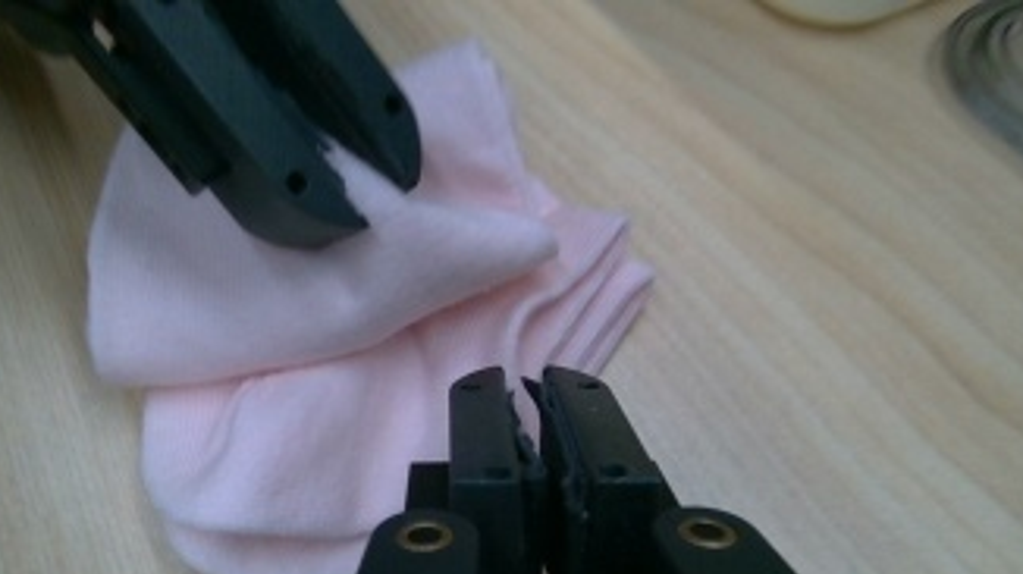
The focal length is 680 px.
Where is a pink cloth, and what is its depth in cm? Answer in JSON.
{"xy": [299, 352], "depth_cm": 11.5}
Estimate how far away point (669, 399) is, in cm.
13.2
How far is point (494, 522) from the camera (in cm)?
6.6
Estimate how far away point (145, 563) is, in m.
0.12
